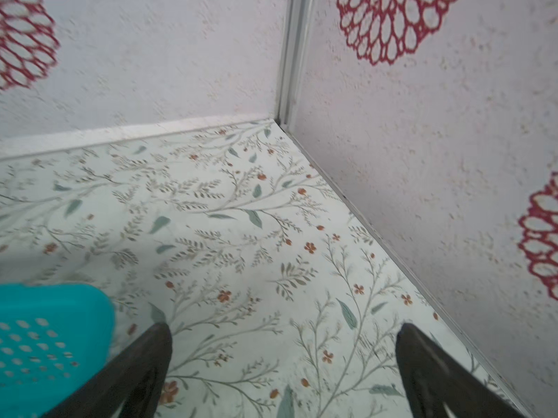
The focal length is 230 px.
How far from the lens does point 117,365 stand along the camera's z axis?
72 millimetres

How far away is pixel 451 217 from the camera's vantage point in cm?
31.8

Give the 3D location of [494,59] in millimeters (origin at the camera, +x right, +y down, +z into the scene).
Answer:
(229, -149, 238)

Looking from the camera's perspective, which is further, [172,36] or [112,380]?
[172,36]

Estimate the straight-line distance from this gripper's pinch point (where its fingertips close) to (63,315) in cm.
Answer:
15.6

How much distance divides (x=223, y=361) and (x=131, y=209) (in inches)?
9.18

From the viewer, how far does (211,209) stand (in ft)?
1.173

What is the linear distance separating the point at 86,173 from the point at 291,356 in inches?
15.38

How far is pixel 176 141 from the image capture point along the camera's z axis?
45.4cm

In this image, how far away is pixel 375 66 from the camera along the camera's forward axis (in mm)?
359

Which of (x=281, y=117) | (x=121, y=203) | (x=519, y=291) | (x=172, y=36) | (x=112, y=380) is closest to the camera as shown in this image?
(x=112, y=380)

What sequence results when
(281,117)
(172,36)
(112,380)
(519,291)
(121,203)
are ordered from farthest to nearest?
(281,117) → (172,36) → (121,203) → (519,291) → (112,380)

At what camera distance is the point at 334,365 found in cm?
24.6

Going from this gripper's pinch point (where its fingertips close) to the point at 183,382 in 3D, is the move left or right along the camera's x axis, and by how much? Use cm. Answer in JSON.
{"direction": "left", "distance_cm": 9.0}

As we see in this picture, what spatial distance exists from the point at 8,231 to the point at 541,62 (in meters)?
0.606

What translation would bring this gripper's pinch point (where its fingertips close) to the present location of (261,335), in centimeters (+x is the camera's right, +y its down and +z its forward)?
(-2.0, 8.0, 16.0)

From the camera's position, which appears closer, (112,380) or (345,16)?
(112,380)

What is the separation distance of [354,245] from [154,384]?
1.008 feet

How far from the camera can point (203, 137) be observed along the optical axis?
0.475 meters

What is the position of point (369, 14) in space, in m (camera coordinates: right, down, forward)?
(0.138, -0.278, 0.345)

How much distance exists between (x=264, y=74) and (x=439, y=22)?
35.1 centimetres

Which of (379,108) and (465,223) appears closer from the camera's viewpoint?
(465,223)

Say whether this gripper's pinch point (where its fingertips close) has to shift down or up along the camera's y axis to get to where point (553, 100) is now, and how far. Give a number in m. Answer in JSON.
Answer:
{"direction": "up", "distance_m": 0.144}

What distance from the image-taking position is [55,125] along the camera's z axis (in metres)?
0.414

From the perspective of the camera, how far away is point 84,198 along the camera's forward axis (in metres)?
0.342

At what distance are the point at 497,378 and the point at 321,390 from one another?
20.8cm

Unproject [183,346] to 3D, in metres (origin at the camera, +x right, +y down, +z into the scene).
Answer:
(-0.095, 0.129, 0.241)
